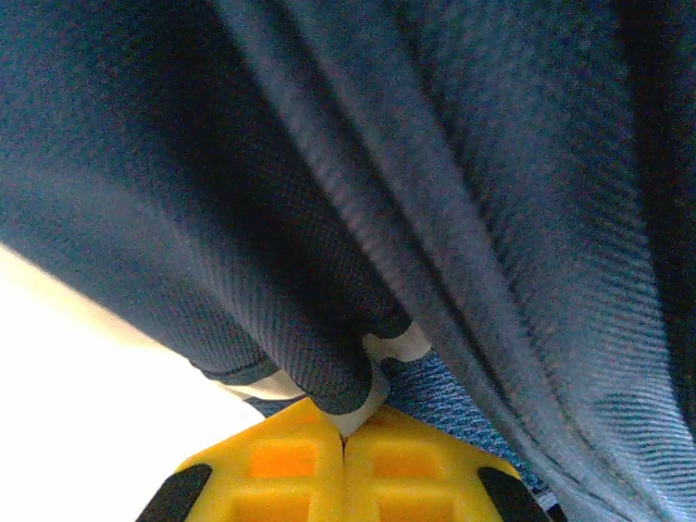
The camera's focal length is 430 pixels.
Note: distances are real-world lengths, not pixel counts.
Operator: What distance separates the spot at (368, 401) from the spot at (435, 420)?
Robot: 27 mm
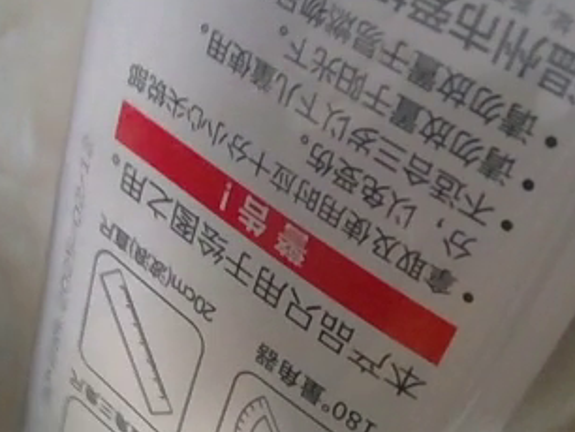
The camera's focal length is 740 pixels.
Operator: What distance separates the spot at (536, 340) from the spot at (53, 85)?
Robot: 94 mm
